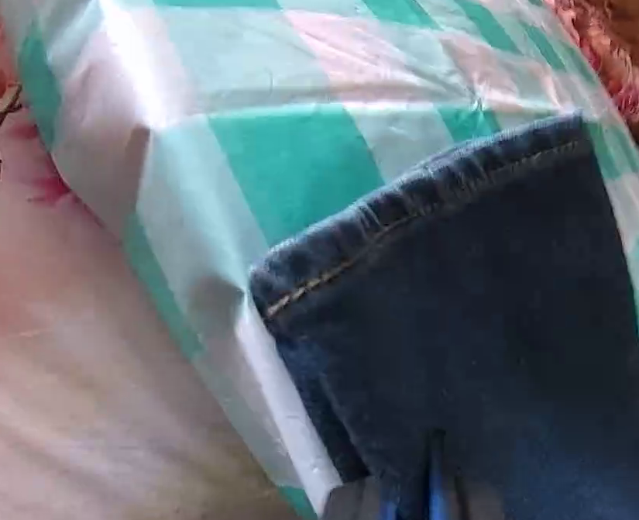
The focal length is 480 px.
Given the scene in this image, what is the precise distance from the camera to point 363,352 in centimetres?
11.8

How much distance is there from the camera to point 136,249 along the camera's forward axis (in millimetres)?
130

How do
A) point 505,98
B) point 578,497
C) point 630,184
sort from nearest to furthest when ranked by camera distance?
point 578,497
point 505,98
point 630,184

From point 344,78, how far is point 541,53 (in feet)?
0.922

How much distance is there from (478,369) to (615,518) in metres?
0.103

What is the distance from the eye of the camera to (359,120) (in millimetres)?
174

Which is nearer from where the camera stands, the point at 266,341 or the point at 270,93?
the point at 266,341

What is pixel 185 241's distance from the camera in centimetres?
11.9

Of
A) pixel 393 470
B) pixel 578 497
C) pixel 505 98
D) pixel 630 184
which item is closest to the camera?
pixel 393 470

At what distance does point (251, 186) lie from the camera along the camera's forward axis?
0.134 meters

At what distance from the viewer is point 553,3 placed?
0.622 m

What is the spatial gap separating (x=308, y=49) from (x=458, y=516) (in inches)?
6.69

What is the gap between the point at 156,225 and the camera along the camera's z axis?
12.2cm

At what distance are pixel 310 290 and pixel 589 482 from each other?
138 mm

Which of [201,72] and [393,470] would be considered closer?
[393,470]

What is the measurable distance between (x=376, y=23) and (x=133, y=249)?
163 millimetres

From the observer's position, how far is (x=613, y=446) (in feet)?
0.543

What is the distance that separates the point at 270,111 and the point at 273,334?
3.03 inches

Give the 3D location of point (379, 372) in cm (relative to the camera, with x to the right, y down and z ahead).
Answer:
(1.5, 2.9, 11.9)

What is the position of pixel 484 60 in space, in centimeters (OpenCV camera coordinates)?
(9.8, -13.0, 27.2)

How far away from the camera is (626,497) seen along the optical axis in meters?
0.159

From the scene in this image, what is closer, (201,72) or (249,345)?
(249,345)

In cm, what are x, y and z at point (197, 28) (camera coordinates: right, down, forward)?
(-4.7, -8.3, 15.4)
